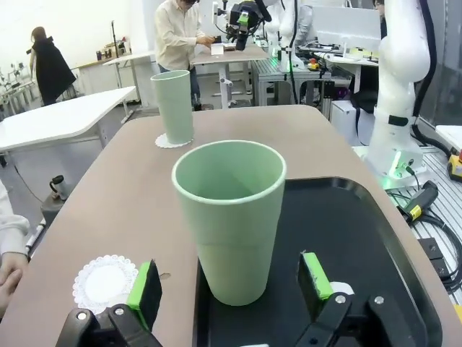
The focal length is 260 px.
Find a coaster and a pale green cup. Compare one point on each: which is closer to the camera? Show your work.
Coaster: pixel (103, 285), depth ≈ 29.0 cm
Pale green cup: pixel (228, 182), depth ≈ 24.8 cm
Compare the depths: 24.8 < 29.0
Answer: pale green cup
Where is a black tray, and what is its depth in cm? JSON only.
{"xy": [330, 218], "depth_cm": 35.7}
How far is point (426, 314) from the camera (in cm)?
20.2
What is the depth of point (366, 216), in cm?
35.2
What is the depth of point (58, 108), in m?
1.158
